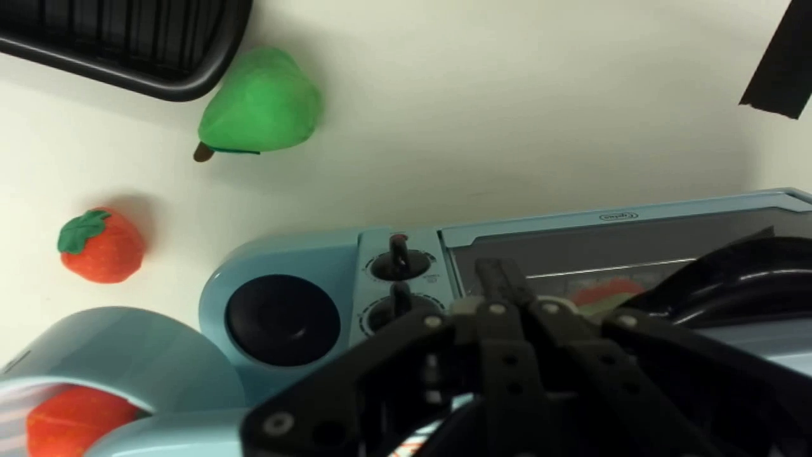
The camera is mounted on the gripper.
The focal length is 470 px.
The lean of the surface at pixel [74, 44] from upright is 21°.
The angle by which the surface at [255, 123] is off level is 25°.
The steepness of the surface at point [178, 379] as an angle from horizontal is 86°.
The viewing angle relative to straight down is 23°.
